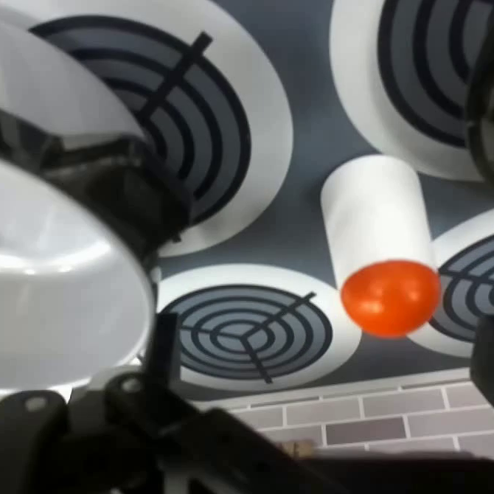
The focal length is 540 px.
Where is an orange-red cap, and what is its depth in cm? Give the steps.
Location: (390, 295)
Endpoints: (341, 298), (439, 298)
Span in pixels = 439 − 341 = 98 px
True span ≈ 2.9 cm
Depth = focal length × true span / span in pixels = 540 × 2.9 / 98 = 16.0 cm
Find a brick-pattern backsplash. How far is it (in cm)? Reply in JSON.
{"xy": [383, 419], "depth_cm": 29.7}
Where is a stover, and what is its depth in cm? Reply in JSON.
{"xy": [310, 140], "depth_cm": 18.1}
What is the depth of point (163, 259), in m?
0.232
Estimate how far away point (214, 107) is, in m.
0.172
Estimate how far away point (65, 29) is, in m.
0.154
